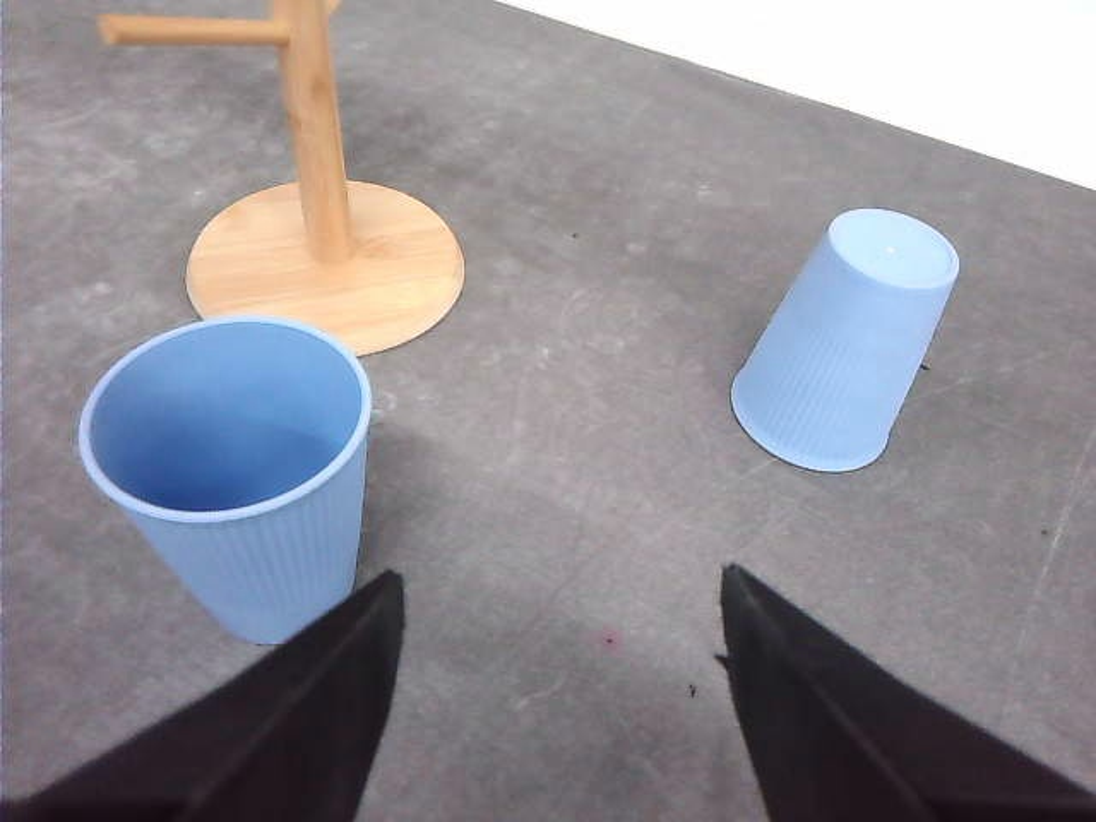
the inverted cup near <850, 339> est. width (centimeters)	6.8
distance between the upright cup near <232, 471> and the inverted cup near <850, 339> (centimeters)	26.1
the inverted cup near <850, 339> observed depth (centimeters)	33.7
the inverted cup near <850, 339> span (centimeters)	12.7
